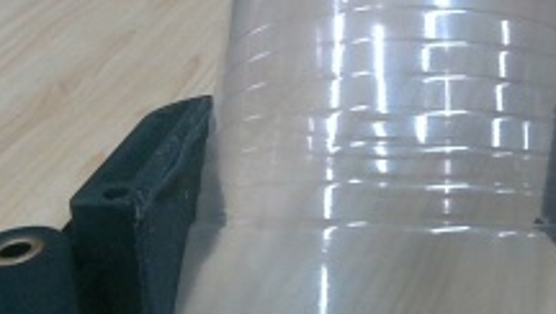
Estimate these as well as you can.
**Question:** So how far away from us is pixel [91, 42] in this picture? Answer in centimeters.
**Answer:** roughly 36.5cm

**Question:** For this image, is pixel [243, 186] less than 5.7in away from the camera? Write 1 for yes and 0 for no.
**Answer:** 1

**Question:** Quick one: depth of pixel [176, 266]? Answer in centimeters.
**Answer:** roughly 8.3cm

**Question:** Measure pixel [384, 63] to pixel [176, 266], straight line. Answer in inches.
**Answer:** roughly 1.6in

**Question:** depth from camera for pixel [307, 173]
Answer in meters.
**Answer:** roughly 0.068m

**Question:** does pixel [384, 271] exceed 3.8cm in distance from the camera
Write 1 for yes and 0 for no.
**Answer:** 1

